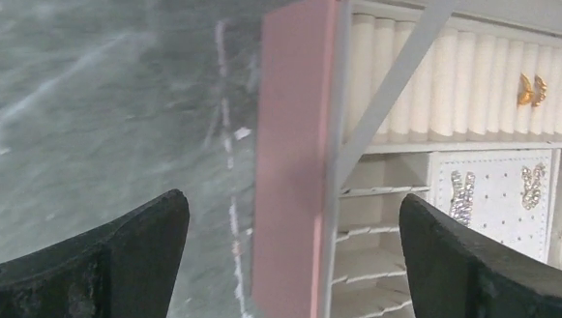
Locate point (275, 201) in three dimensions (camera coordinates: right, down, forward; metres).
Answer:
(-0.003, 0.022, 0.221)

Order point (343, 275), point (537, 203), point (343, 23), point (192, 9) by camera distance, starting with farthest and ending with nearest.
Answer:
point (537, 203) > point (192, 9) > point (343, 275) > point (343, 23)

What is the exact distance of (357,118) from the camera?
0.188 metres

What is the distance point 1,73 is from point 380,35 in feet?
0.568

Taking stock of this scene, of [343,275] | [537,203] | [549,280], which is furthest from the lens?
[537,203]

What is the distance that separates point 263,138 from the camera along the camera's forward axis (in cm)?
23.7

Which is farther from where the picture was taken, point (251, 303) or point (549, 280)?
point (251, 303)

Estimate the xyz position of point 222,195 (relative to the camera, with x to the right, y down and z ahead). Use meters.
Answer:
(-0.033, 0.021, 0.246)

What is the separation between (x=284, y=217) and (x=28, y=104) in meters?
0.131

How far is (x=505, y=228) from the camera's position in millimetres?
239

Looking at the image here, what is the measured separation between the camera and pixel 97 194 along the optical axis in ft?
0.717

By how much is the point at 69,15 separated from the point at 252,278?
6.82 inches

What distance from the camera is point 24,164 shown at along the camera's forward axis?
0.203 m

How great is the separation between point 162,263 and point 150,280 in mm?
10

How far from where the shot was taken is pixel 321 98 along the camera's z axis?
0.574 ft

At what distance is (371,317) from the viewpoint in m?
0.221

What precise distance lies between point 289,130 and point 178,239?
0.086 meters

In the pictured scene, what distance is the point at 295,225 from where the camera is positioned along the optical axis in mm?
200

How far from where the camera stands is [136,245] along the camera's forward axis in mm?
107

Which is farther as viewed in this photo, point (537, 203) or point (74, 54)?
point (537, 203)

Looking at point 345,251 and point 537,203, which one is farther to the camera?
point 537,203

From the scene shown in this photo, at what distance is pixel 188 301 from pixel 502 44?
232mm

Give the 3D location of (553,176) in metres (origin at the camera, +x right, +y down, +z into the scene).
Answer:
(0.173, 0.011, 0.251)
